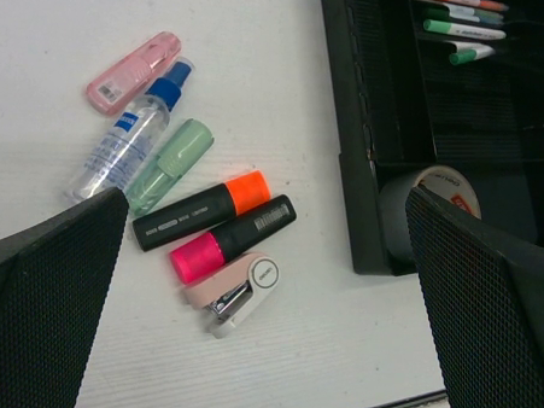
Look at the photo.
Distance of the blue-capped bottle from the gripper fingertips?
Estimated at 19.5 cm.

